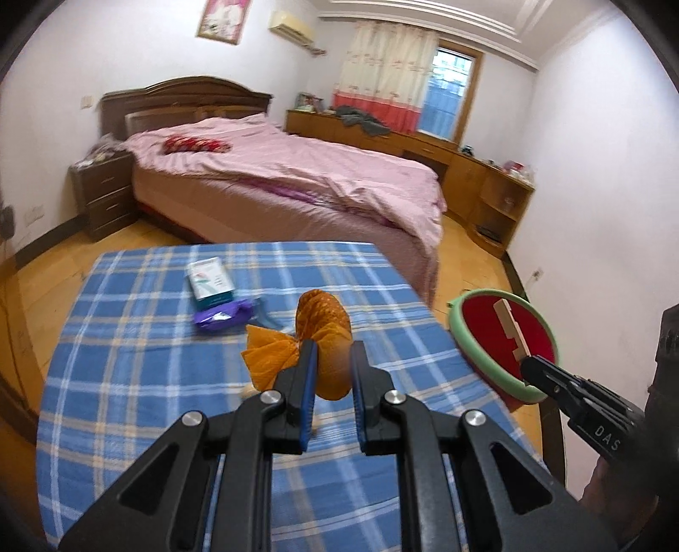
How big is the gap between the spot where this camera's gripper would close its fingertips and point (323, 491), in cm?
14.8

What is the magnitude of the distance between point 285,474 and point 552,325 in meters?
1.57

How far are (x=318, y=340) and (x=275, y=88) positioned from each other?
3.59 metres

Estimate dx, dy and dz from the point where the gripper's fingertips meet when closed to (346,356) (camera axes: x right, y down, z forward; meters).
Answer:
(0.004, -0.001, -0.019)

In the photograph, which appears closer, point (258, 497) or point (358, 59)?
point (258, 497)

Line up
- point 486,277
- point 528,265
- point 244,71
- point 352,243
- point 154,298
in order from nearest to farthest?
1. point 154,298
2. point 352,243
3. point 528,265
4. point 486,277
5. point 244,71

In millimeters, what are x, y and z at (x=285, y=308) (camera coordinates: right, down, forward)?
(-68, 37, 344)

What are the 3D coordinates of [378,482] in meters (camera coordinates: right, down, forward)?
(0.038, 0.180, 0.180)

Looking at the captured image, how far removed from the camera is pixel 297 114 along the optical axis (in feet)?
10.10

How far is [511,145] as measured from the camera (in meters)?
2.46

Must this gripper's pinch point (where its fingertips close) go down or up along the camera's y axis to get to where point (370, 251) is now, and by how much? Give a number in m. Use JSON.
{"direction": "up", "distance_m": 0.094}

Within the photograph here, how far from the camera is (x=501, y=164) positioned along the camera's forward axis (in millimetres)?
2643

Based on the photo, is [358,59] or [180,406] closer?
[180,406]

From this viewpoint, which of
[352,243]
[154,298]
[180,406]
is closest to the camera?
[180,406]

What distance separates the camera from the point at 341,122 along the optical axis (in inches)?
115.28

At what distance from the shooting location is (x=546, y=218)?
4.847 feet

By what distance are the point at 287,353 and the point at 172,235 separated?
1620 mm

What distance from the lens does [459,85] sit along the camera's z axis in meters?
2.48

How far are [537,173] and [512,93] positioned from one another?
1.49 m

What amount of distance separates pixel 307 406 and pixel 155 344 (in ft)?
0.87

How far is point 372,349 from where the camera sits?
313 mm

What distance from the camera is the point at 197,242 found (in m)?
1.27

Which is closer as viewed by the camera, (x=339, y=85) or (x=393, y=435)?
(x=393, y=435)

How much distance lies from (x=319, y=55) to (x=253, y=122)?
6.100 feet

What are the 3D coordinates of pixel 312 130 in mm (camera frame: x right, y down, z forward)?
(-329, -2012, 3097)

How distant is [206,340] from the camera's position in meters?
0.27

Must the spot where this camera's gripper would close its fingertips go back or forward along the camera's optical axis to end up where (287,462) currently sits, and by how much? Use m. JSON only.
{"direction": "forward", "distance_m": 0.054}
